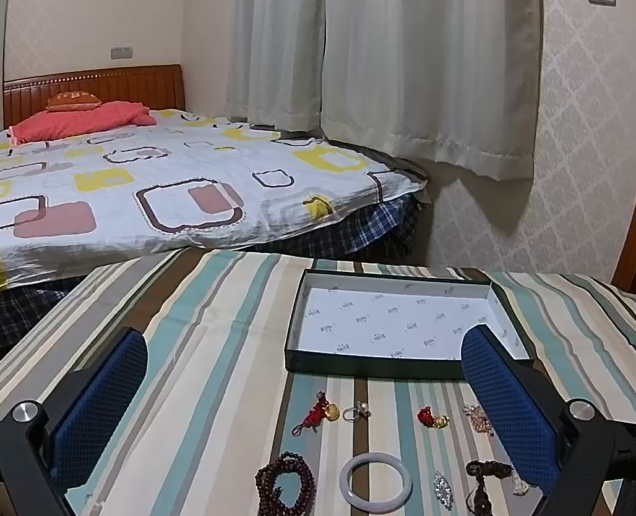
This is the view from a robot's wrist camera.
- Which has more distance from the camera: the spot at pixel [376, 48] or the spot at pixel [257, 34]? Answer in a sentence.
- It's the spot at pixel [257, 34].
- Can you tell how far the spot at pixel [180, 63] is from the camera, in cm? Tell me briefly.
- Close to 255 centimetres.
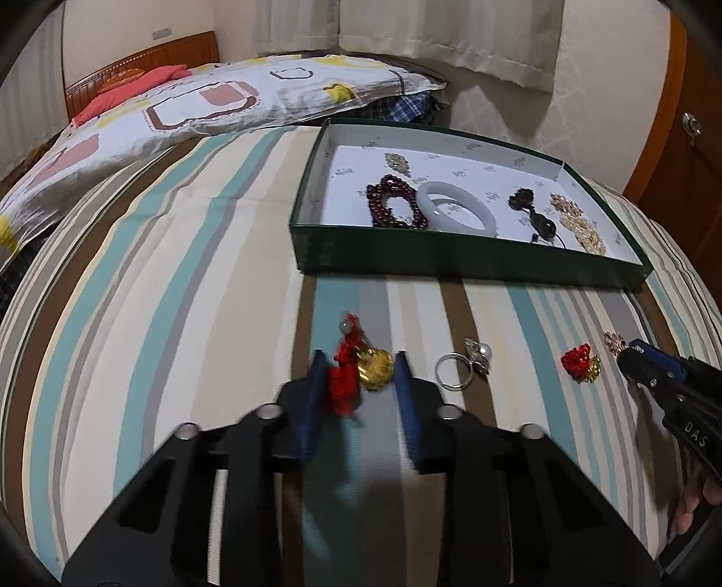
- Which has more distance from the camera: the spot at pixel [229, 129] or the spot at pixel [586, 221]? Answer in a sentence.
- It's the spot at pixel [229, 129].
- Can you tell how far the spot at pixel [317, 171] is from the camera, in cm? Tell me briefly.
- Close to 22 centimetres.
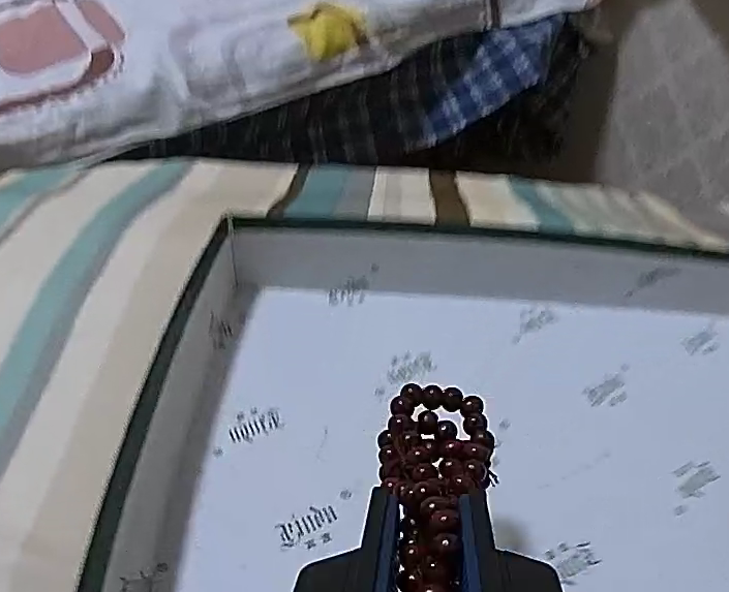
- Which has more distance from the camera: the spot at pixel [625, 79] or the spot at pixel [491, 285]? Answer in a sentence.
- It's the spot at pixel [625, 79].
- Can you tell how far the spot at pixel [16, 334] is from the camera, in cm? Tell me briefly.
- Close to 24 centimetres.
